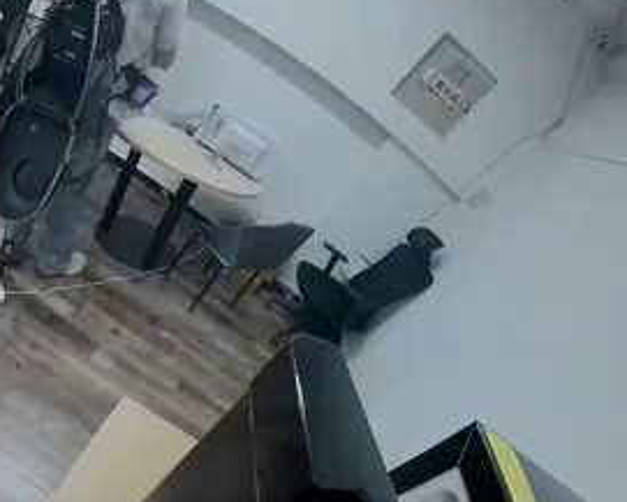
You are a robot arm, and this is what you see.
1. is the spot at (401,151) further away than 20 feet from cam
Return a boolean.
false
2. How far back from the spot at (438,470) is the spot at (204,301) along the optical axis?
Something like 6.6 feet.
3. which of the spot at (329,84) and the spot at (598,301) does the camera see from farther away
The spot at (329,84), it's more distant.
4. Quick one: depth of the spot at (313,130)?
Looks like 8.7 feet.
5. The spot at (438,470) and the spot at (313,130): distance?
About 8.8 feet.
6. depth of the spot at (278,299)
Roughly 9.2 feet.
